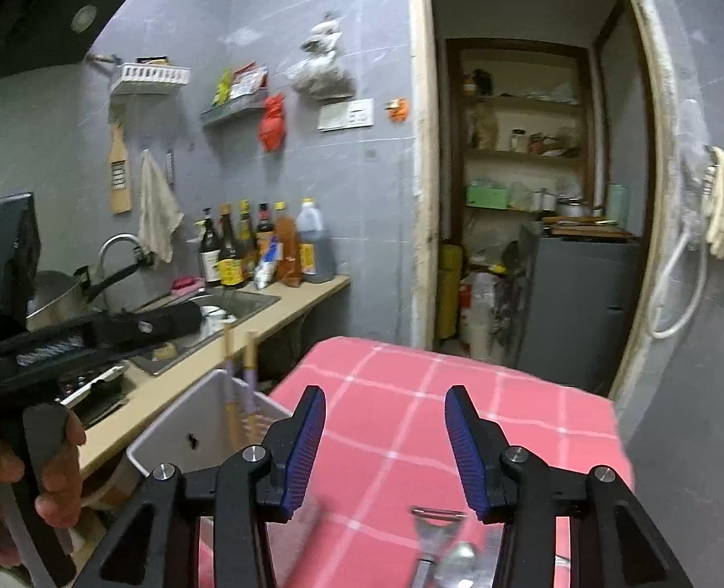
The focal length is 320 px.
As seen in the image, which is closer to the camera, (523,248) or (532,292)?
(532,292)

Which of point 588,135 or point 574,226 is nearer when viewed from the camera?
point 574,226

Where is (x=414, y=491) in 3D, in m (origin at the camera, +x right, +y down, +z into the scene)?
(0.055, 0.214, 0.289)

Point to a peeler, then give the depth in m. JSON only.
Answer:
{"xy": [433, 523], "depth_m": 0.247}

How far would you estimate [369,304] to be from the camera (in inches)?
39.52

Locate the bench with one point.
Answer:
(482,403)

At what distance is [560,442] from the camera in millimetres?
316

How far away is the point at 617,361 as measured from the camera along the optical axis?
2.581 feet

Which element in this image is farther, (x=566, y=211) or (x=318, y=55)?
(x=566, y=211)

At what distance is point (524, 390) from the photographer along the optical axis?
41.8 centimetres

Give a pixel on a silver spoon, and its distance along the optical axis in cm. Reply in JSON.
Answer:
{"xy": [459, 569], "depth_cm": 18.8}

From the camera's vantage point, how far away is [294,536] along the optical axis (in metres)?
0.21

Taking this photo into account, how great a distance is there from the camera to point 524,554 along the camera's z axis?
0.126 ft

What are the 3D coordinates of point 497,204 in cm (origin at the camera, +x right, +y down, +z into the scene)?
(81.6, -55.5, 173.5)

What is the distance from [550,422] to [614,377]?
0.73 meters

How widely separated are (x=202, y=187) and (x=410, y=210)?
0.76 m

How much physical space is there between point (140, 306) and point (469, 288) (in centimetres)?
161.5

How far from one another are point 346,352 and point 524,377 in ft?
0.99

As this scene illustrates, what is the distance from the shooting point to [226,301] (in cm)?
88.8

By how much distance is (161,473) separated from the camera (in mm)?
62
